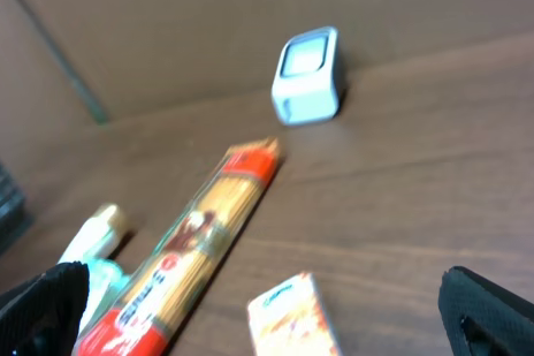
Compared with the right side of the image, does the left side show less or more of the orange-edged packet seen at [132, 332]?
more
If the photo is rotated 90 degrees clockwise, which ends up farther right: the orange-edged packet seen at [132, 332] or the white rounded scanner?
the white rounded scanner
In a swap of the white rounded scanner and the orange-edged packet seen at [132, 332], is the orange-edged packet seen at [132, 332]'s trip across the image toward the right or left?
right
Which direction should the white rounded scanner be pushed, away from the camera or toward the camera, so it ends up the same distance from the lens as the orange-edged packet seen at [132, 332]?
toward the camera
